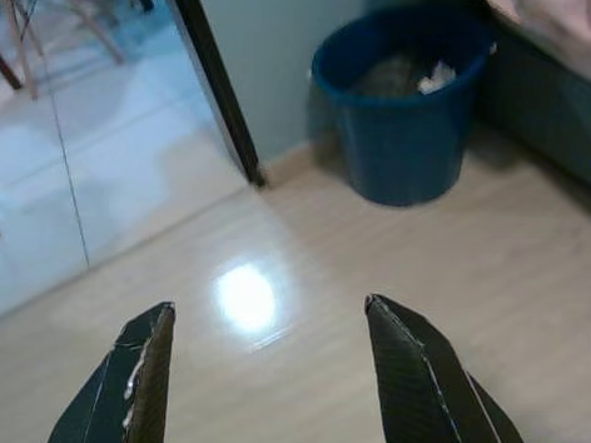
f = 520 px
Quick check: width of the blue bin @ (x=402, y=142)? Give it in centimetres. Probably around 27.2 centimetres.
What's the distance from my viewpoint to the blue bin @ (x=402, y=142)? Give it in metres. It's 0.867 metres away.
